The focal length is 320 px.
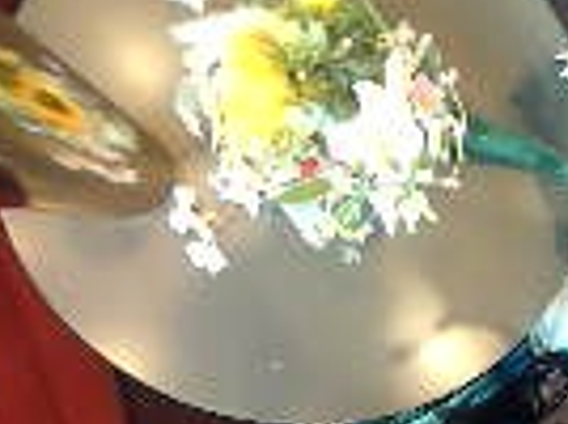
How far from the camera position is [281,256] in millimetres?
334

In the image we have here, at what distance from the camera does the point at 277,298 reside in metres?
0.328

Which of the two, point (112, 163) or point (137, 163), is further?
point (137, 163)

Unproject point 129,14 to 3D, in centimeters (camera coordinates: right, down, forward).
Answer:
(-19.0, -26.9, 35.5)

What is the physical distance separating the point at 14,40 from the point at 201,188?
239 mm

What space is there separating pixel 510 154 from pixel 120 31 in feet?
1.585

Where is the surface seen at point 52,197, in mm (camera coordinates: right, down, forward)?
(-147, -14, 171)

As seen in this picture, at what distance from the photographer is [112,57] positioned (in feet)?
1.139

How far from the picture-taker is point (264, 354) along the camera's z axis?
0.321 metres

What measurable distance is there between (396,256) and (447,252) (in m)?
0.063

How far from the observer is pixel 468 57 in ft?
1.220

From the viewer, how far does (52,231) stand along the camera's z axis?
32.0 cm

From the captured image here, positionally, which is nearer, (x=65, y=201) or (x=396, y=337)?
(x=65, y=201)

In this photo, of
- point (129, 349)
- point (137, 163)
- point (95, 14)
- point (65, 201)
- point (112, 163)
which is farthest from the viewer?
point (95, 14)

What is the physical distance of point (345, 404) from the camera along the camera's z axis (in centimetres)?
31.9

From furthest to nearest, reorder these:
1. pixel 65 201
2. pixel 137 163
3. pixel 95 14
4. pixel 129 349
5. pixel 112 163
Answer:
pixel 95 14 > pixel 129 349 > pixel 137 163 > pixel 112 163 > pixel 65 201

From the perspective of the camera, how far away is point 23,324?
0.633 metres

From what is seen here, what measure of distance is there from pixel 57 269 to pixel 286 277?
0.275m

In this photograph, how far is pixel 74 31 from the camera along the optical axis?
0.349 metres

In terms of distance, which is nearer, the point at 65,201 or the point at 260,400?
the point at 65,201

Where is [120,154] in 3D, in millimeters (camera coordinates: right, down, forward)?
(-121, -47, 219)

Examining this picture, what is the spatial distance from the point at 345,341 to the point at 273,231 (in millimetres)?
144

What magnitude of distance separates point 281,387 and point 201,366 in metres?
0.094
